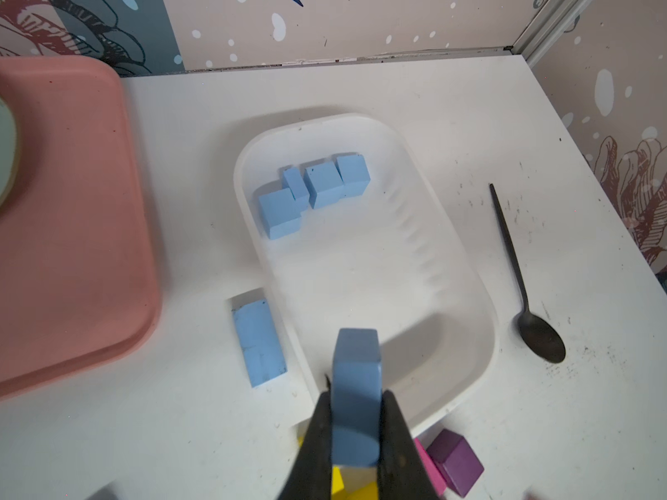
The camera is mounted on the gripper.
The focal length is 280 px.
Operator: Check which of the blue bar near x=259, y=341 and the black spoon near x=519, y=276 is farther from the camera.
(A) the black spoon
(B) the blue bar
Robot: A
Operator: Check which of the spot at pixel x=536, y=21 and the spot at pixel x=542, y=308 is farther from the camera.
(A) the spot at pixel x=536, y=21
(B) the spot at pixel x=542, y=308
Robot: A
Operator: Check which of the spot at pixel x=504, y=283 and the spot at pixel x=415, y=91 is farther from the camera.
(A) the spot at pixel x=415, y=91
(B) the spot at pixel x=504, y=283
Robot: A
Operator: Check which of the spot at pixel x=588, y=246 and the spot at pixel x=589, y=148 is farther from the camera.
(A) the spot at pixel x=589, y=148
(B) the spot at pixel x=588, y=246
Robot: A
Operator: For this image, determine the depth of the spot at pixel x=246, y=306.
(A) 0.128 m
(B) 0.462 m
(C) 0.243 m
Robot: C
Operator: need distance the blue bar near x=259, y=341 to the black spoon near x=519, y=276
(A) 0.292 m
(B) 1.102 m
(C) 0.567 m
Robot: A
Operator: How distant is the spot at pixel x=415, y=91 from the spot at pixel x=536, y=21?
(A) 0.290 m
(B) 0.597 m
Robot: A
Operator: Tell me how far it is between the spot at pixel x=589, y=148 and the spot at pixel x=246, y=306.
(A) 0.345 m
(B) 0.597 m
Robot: B
